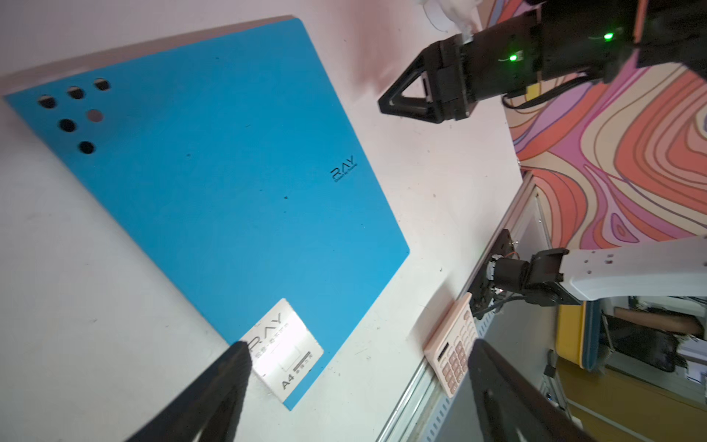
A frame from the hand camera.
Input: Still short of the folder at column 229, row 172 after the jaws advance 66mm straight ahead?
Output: yes
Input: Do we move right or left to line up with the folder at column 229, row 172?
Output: Left for the folder at column 229, row 172.
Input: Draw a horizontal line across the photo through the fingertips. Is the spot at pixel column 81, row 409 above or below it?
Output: In the photo, the spot at pixel column 81, row 409 is below the fingertips.
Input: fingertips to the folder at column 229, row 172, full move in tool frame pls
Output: Go 111mm to the left, 22mm up and 157mm forward.
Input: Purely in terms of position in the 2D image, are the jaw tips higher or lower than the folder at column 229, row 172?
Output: In the 2D image, the jaw tips appear lower than the folder at column 229, row 172.
